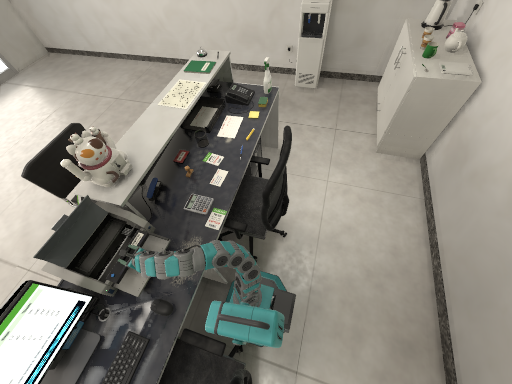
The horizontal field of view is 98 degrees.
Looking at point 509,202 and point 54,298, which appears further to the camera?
point 509,202

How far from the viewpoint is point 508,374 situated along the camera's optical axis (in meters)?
1.05

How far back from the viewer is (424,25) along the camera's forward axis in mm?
2138

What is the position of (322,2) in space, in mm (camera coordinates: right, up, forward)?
(704, 2006, 2357)

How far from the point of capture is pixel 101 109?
10.684 ft

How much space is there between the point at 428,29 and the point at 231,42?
242.6 cm

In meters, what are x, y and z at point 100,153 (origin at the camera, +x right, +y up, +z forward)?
(-0.722, 0.179, 1.034)

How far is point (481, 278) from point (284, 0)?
3.31 metres

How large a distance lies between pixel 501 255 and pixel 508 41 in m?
1.42

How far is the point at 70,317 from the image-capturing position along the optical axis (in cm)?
89.6

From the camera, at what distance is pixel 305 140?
261.8 centimetres

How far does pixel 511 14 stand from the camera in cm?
151.0

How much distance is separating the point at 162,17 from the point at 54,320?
3.97m

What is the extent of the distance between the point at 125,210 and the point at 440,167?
2453 mm

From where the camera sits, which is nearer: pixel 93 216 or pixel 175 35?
pixel 93 216

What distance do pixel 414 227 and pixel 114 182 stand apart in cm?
228.2

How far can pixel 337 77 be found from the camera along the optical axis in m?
3.25

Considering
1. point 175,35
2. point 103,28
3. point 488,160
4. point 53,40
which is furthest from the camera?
point 53,40

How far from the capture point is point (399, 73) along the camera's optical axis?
2128 millimetres

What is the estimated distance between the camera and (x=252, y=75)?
347.1 cm

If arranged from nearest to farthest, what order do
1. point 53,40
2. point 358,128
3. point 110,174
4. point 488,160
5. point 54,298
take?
point 54,298, point 110,174, point 488,160, point 358,128, point 53,40

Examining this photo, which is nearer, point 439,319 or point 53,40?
point 439,319

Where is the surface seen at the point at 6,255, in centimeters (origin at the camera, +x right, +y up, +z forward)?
(-232.5, -59.2, 207.6)
